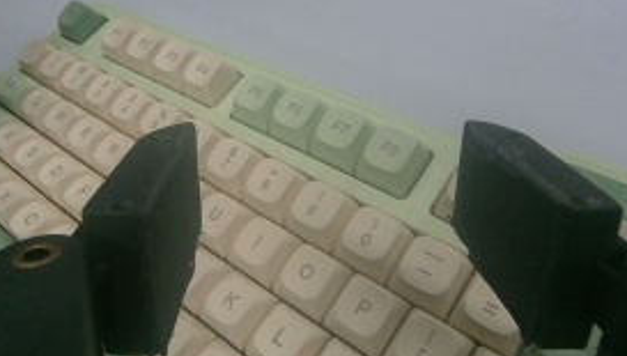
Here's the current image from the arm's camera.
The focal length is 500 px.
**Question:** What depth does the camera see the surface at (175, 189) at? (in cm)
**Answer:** 8.3 cm

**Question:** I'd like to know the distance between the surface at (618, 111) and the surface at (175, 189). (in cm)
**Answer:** 18.5 cm

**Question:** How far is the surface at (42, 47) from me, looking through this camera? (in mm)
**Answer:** 231 mm

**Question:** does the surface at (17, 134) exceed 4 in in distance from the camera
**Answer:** yes

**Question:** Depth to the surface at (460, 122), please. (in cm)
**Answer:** 20.8 cm

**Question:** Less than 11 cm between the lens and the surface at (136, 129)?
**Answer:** no

